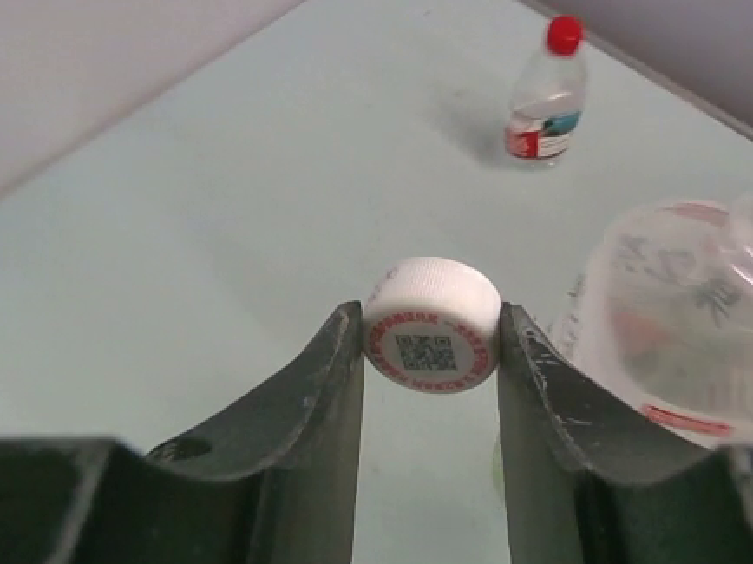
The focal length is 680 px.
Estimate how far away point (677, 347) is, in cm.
20.8
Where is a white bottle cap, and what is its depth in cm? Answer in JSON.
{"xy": [431, 314], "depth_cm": 13.0}
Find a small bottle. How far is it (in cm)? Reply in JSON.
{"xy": [550, 89], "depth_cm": 62.1}
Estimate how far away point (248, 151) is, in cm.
70.2
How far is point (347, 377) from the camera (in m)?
0.111
